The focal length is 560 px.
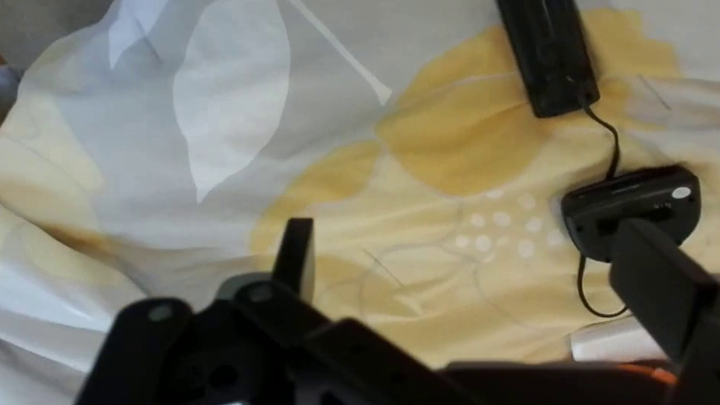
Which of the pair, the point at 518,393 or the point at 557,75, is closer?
the point at 518,393

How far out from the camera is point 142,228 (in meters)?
0.519

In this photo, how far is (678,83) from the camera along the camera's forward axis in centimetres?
40.9

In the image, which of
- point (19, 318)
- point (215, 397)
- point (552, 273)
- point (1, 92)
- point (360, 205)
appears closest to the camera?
point (215, 397)

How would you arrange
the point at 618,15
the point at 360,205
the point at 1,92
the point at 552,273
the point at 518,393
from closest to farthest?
the point at 518,393 < the point at 618,15 < the point at 360,205 < the point at 552,273 < the point at 1,92

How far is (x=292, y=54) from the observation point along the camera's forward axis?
42.0cm

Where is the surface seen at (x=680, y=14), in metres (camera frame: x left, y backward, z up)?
(-0.223, -0.384, 0.132)

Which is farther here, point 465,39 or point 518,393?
point 465,39

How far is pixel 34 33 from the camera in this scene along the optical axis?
4.029ft

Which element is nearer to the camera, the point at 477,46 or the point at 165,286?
the point at 477,46

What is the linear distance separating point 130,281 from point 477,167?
1.089ft

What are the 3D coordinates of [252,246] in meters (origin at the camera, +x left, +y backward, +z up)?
(0.098, -0.508, -0.039)

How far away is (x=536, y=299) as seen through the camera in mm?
520

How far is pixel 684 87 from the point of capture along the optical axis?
0.410m

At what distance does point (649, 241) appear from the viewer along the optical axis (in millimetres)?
142

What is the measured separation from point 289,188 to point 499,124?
0.588 ft

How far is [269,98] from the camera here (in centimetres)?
43.7

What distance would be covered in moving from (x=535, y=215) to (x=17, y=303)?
51.5 cm

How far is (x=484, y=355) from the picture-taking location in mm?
538

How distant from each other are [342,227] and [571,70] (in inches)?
8.53

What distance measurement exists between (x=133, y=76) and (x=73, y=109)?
2.85 inches

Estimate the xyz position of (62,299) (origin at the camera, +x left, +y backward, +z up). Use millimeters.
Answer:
(278, -524, -91)
